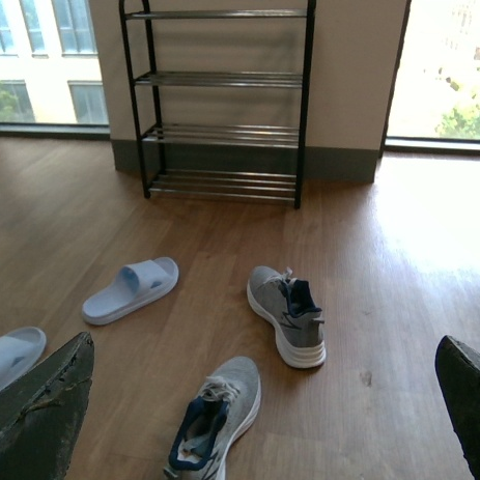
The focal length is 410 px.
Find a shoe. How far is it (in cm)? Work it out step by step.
Pixel: (223, 410)
Edge pixels: (183, 419), (235, 441)
Apparent span = √((235 - 183)² + (441 - 419)²) = 56 px
Actual span ≈ 7.8 cm
Distance = focal length · actual span / apparent span = 410 · 7.8 / 56 = 57.1 cm
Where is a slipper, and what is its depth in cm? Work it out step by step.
Pixel: (140, 284)
Edge pixels: (81, 312), (176, 265)
Apparent span = √((176 - 81)² + (312 - 265)²) = 106 px
Actual span ≈ 23.0 cm
Distance = focal length · actual span / apparent span = 410 · 23.0 / 106 = 89.0 cm
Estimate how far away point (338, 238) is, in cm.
115.7
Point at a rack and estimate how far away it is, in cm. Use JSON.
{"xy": [280, 134], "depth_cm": 136.2}
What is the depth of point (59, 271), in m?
1.04
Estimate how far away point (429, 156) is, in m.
1.75
